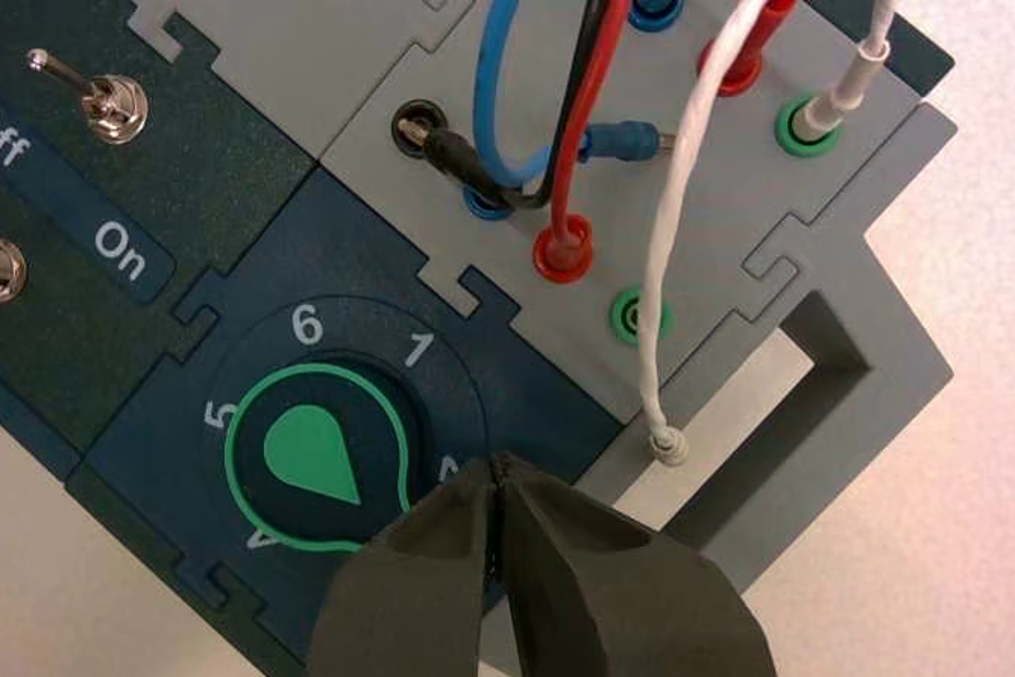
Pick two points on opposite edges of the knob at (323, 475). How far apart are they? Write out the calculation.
Actual size ≈ 4.1 cm
Edges: (323, 362), (323, 550)
Size in the image = 550 − 362 = 188 px
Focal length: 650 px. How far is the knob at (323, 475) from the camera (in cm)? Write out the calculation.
Distance = focal length × actual size / size in the image = 650 × 4.1 / 188 = 14.2 cm
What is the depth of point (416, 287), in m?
0.157
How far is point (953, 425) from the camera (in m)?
0.225
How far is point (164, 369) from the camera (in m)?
0.164
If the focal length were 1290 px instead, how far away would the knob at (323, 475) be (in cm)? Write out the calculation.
Distance = focal length × actual size / size in the image = 1290 × 4.1 / 188 = 28.1 cm
